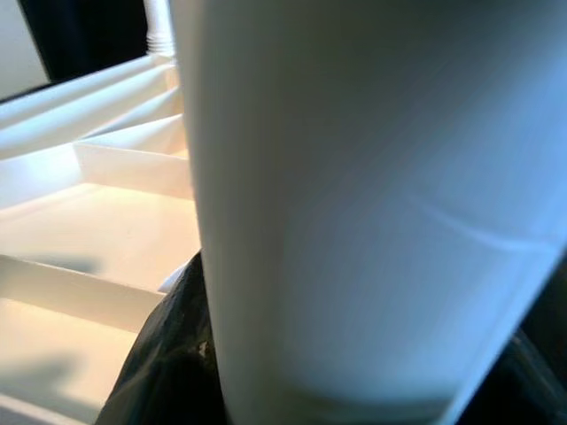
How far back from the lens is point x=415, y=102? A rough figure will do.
4 centimeters.
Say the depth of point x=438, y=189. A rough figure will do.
Its depth is about 5 centimeters.
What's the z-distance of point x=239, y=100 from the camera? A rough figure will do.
Point x=239, y=100 sits about 5 centimeters away.
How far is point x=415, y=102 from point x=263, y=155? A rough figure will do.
That's roughly 2 centimeters.
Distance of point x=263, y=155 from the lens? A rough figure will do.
About 5 centimeters.
